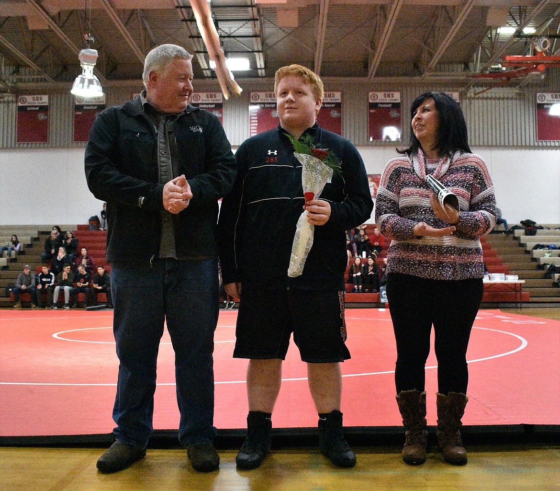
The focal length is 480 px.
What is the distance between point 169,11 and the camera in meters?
14.1

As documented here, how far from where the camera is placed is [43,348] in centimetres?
545

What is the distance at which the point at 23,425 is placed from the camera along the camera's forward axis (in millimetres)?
2615

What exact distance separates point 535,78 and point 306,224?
17331 mm

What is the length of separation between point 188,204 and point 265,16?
13.8 metres

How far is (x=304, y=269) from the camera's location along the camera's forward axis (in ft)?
7.34

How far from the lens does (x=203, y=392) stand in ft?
7.20

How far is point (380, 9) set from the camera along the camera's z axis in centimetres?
1318

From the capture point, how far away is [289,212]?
2.29m

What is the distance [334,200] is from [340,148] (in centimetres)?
27

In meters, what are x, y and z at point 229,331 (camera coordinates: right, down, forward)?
(-0.75, 1.29, 7.10)

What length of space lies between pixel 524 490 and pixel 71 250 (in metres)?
13.5

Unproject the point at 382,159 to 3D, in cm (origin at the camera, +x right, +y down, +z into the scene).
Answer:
(357, -299, 1661)

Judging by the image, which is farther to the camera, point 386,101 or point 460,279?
point 386,101

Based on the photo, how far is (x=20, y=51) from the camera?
48.7 ft

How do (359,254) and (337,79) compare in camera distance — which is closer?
(359,254)

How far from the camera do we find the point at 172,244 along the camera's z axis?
7.32 feet

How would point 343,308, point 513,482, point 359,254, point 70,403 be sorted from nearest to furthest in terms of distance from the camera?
point 513,482, point 343,308, point 70,403, point 359,254

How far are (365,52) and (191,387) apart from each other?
16.1m

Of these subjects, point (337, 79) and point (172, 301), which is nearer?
point (172, 301)

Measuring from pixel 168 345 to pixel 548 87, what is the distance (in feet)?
53.9

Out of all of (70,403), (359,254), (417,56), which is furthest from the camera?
(417,56)

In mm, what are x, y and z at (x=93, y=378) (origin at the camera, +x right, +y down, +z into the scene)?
(-1518, 1083, 3869)
